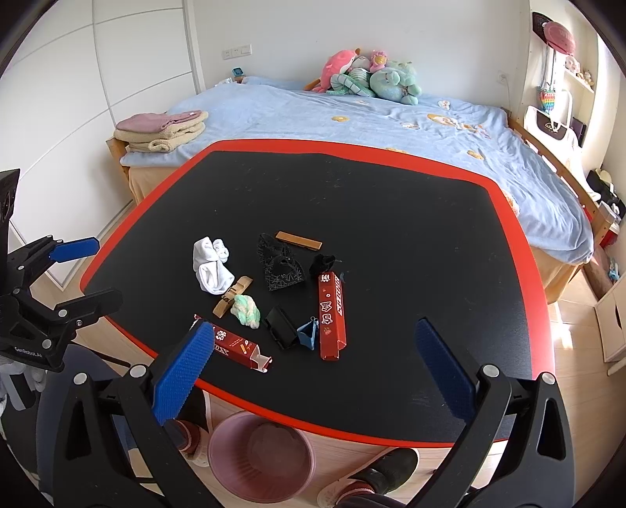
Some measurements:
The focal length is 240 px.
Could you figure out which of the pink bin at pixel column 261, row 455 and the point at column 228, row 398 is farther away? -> the pink bin at pixel column 261, row 455
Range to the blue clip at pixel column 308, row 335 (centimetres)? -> approximately 21 cm
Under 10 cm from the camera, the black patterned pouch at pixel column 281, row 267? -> no
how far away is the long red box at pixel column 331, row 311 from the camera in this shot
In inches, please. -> approximately 9 in
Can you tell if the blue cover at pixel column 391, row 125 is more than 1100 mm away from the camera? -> no
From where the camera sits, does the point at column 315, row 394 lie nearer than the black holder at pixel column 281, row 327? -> yes
